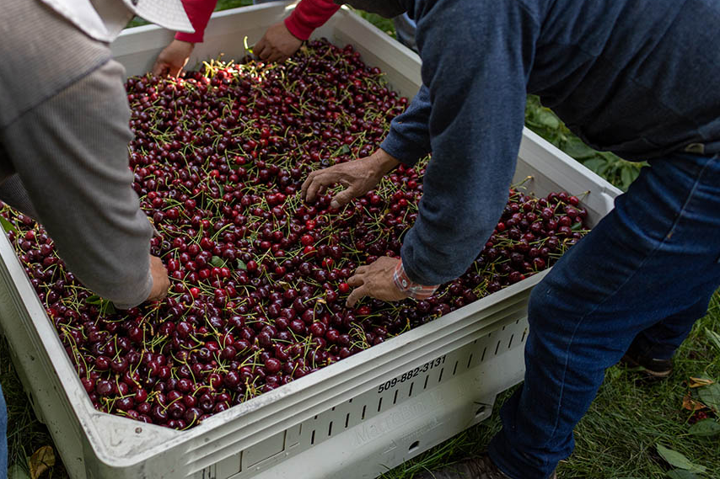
- the pile of cherry at (262, 239) depth estimate (feet): 6
